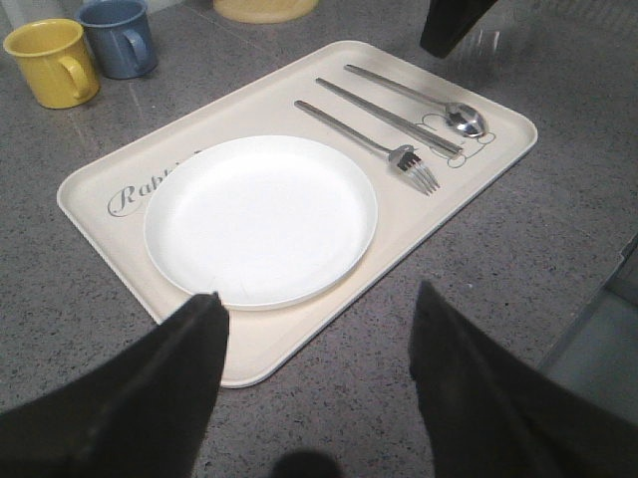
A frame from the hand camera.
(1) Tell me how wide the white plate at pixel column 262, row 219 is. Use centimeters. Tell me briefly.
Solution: Approximately 18.1 cm.
